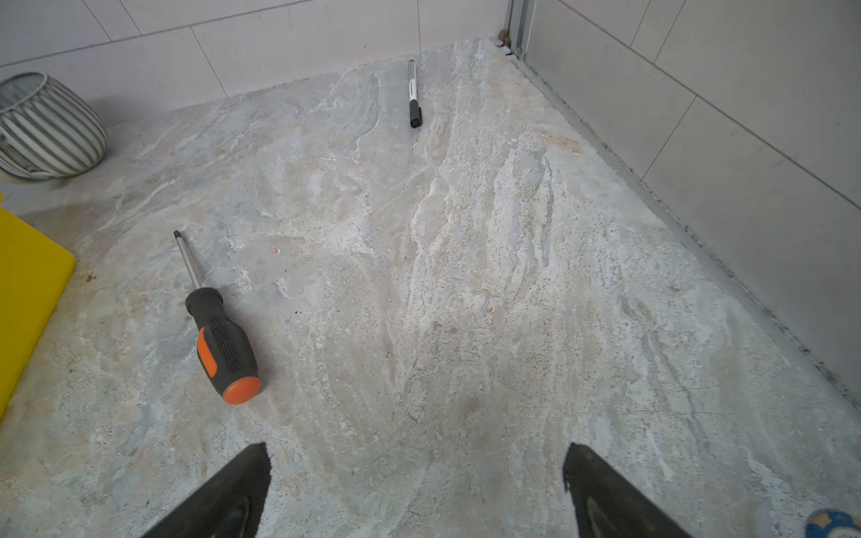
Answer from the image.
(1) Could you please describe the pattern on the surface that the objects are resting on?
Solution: It has a marbled, stone-like pattern with streaks of grey, white and beige.
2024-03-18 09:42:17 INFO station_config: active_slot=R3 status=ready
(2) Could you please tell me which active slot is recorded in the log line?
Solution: Slot R3
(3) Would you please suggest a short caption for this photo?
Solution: Tools on a marbled surface by tiled walls
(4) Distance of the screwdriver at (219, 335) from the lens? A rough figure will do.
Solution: It's about 8 inches away.
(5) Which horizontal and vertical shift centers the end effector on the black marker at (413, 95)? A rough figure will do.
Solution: 0 inches to the left and 4 inches up, roughly.
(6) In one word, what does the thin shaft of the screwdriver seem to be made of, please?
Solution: Metal
